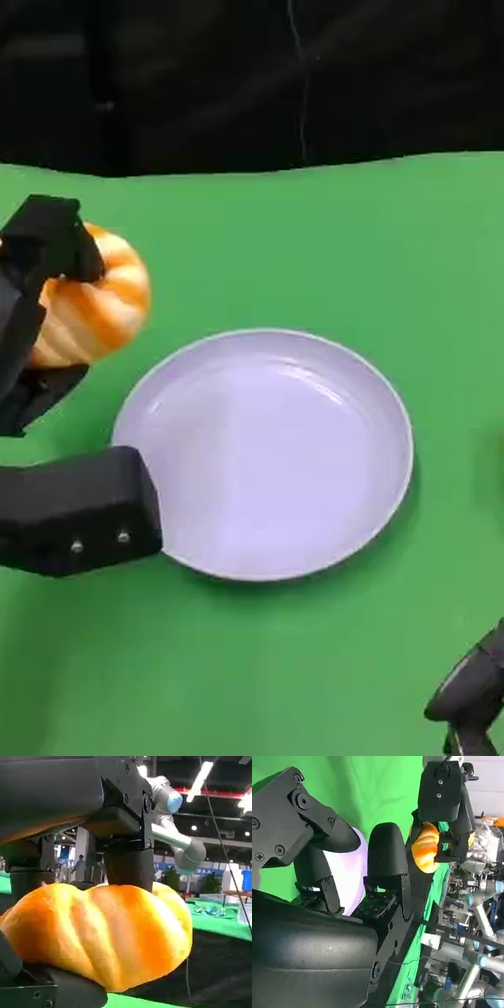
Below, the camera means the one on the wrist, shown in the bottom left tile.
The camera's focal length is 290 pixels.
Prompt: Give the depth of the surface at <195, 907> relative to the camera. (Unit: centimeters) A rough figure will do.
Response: 103 centimeters

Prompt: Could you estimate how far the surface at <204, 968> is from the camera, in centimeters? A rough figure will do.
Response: 81 centimeters

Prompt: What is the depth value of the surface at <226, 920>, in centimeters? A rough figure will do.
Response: 84 centimeters

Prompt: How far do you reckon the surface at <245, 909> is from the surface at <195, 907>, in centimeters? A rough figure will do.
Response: 21 centimeters

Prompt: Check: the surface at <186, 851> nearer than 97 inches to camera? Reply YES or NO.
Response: YES

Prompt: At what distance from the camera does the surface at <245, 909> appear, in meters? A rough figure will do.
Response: 0.85 meters

